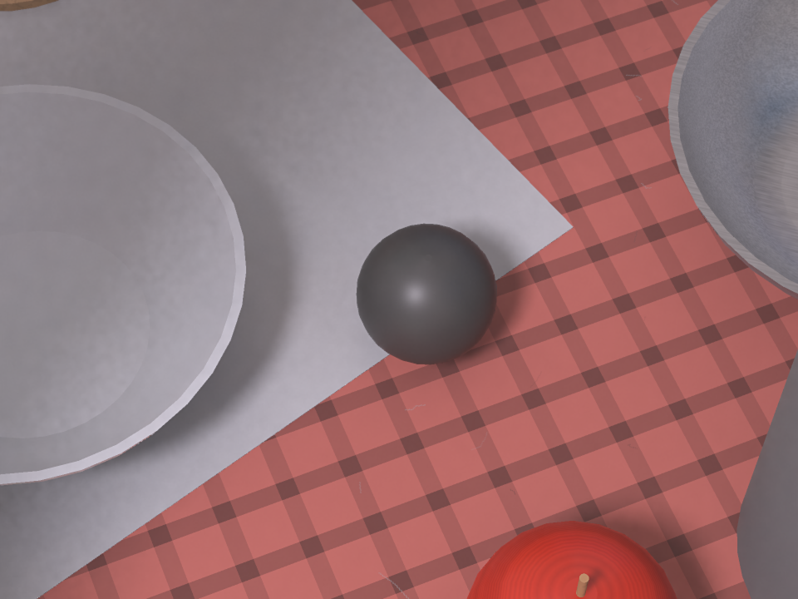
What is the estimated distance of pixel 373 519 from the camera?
627 mm

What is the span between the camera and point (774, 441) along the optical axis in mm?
566

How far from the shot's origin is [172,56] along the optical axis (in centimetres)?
71.1

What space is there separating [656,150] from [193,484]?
0.190 meters

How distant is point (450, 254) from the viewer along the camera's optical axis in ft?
2.047

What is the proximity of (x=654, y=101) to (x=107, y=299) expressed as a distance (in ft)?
0.635

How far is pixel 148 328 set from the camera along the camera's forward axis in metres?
0.653

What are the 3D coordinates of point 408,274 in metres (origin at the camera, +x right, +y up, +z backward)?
(0.003, 0.007, -0.621)

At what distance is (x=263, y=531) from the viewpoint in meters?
0.625

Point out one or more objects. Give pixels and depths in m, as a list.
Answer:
- ball (426, 294): 0.619 m

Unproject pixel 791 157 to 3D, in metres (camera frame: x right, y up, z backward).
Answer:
(0.128, 0.046, -0.688)

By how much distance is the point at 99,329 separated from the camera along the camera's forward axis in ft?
2.143

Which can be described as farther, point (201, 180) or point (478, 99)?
point (478, 99)

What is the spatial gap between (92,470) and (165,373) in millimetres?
36

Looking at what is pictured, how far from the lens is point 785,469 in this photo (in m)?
0.554

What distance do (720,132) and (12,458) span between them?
0.807 feet

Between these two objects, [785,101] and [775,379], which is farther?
[785,101]

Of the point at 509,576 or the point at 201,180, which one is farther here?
the point at 201,180
